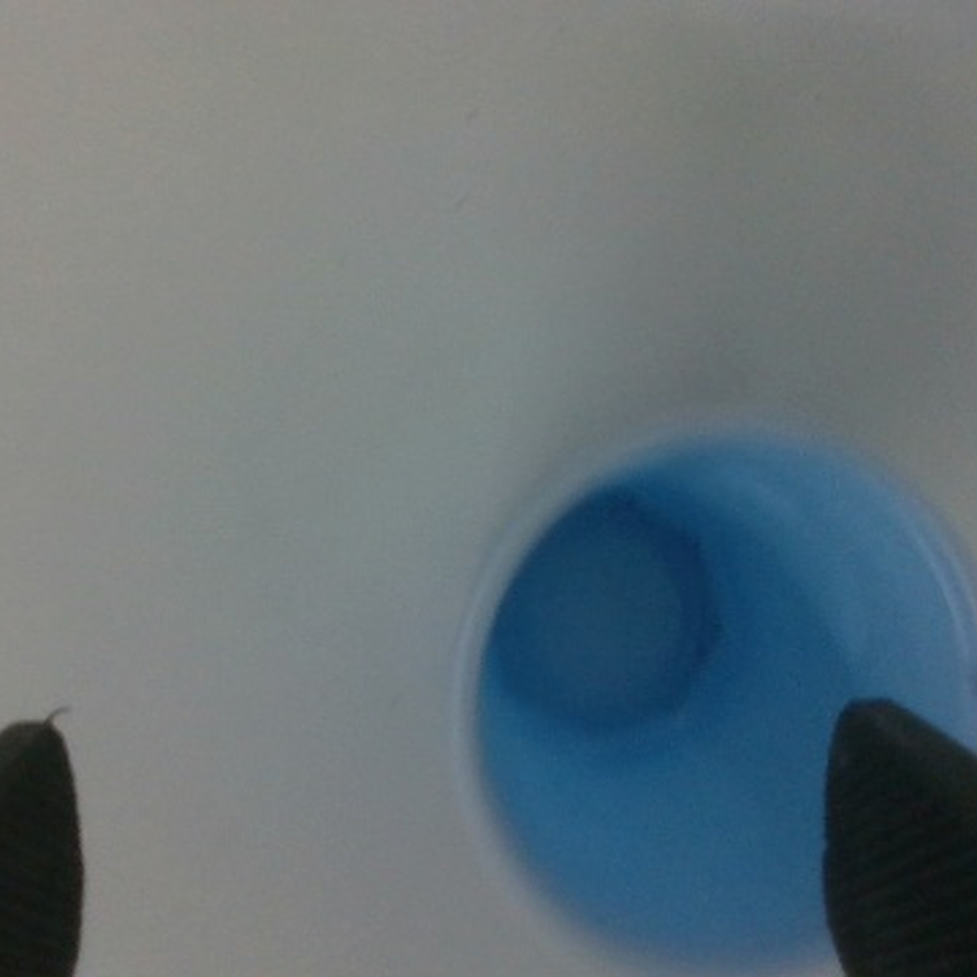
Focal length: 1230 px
[request] Looking at the image, does the cup at <731, 690> sit to the right of the end effector? Reply YES or NO.
[reply] YES
[request] The cup at <731, 690> — how far ahead of the fingertips along the approach axis? Tell me briefly.
[reply] Around 110 millimeters forward.
